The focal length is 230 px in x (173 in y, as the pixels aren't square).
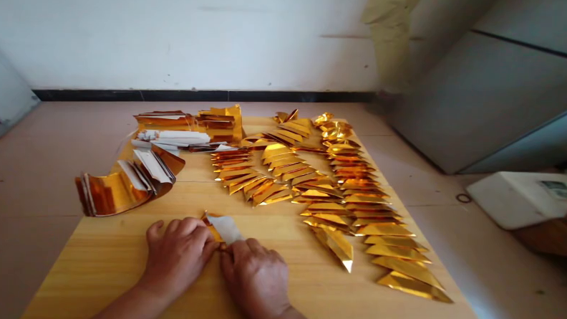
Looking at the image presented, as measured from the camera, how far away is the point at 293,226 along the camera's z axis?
423mm

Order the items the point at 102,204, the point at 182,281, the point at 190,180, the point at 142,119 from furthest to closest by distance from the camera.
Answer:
the point at 142,119
the point at 190,180
the point at 102,204
the point at 182,281

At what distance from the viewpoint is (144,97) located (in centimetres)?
144.3

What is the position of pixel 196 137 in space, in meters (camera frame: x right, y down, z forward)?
(-0.189, -0.063, 0.460)

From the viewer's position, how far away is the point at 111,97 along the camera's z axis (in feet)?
4.503

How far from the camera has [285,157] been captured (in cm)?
53.4

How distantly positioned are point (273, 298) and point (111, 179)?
1.214 ft

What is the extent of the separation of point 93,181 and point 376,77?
1757 mm

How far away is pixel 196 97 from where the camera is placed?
155.6 centimetres

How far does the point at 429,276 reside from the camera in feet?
1.340

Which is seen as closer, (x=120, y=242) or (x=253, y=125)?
(x=120, y=242)

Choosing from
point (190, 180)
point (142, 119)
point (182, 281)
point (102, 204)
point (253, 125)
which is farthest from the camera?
point (253, 125)

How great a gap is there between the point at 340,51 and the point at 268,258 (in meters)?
1.575

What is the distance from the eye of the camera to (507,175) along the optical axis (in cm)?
118.7

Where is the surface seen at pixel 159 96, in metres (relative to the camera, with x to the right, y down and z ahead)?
(-0.896, -0.606, 1.461)

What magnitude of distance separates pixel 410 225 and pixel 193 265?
0.382m

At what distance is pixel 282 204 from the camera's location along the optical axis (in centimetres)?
44.8

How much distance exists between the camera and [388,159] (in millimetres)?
1511

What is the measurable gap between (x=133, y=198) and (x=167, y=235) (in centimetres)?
12.2

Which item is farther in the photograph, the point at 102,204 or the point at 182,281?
the point at 102,204

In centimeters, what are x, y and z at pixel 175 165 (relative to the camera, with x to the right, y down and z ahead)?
(-22.1, 1.6, 43.5)

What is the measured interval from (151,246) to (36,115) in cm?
180.0
